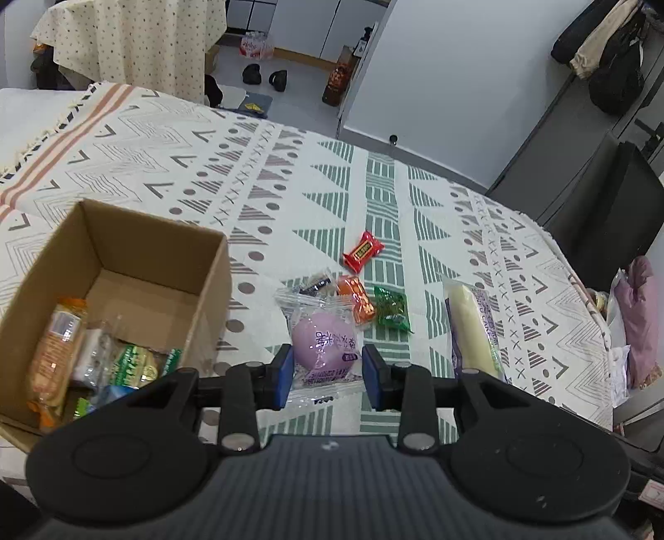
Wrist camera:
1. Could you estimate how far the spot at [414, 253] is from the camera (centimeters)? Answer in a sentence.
The z-distance from the camera to the spot at [414, 253] is 43.8 centimeters.
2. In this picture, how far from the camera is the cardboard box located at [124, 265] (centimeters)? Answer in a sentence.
In camera coordinates, the cardboard box located at [124, 265] has a depth of 26.1 centimeters.
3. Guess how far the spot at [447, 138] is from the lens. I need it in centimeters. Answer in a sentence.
Along the camera's viewing axis, the spot at [447, 138] is 141.2 centimeters out.
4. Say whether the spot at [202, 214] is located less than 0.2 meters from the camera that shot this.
No.
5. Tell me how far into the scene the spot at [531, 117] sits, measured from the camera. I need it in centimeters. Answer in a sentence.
The spot at [531, 117] sits 118.6 centimeters from the camera.
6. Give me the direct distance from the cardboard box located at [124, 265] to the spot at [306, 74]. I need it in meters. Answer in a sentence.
The cardboard box located at [124, 265] and the spot at [306, 74] are 2.286 meters apart.
